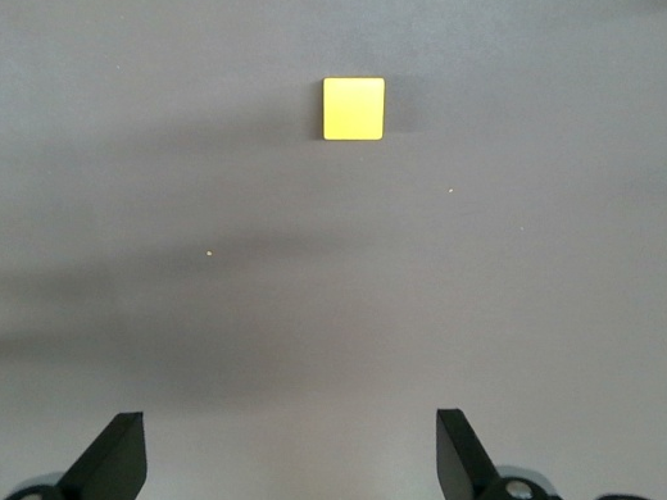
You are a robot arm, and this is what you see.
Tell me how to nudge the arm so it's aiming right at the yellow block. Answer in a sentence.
In the wrist camera view, aligning the jaws with the yellow block takes a move of 3.7 centimetres right and 14.5 centimetres up.
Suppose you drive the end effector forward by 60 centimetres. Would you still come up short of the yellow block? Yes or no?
no
